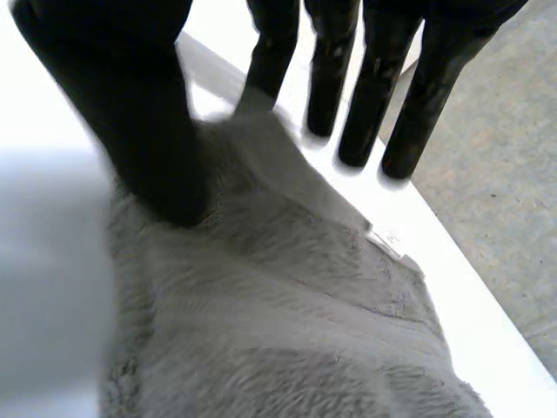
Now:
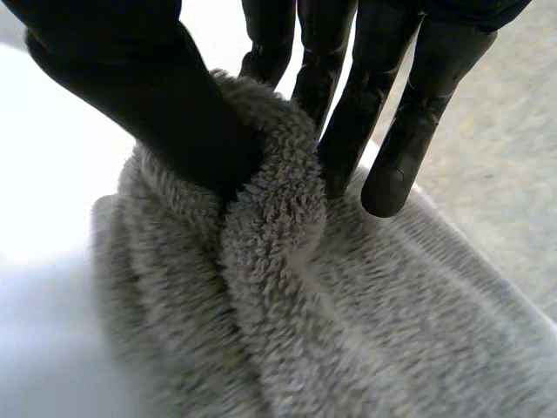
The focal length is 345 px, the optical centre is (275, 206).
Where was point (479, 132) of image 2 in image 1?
[492, 149]
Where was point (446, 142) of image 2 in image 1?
[456, 154]
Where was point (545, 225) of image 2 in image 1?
[541, 255]
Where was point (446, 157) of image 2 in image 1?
[454, 169]
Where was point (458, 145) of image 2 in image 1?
[468, 159]
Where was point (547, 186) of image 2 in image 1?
[551, 216]
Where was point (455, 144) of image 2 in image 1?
[466, 157]
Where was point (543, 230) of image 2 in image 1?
[538, 259]
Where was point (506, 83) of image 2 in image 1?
[530, 103]
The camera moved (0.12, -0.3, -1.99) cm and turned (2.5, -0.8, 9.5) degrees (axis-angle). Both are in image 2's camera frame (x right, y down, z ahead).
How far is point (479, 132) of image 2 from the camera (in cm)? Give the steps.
Same point in image 1: (492, 149)
Lens distortion: small
Corrected for the turn = (492, 149) rotated by (-2.5, 0.8, -9.5) degrees = (486, 129)
Shift in x = 486 - 479 = 7 px, too small to triangulate
Depth by eye ≈ 63.8 cm
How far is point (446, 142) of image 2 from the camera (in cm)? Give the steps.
Same point in image 1: (456, 154)
Lens distortion: small
Corrected for the turn = (456, 154) rotated by (-2.5, 0.8, -9.5) degrees = (451, 139)
Shift in x = 451 - 446 = 5 px, too small to triangulate
Depth by eye ≈ 68.3 cm
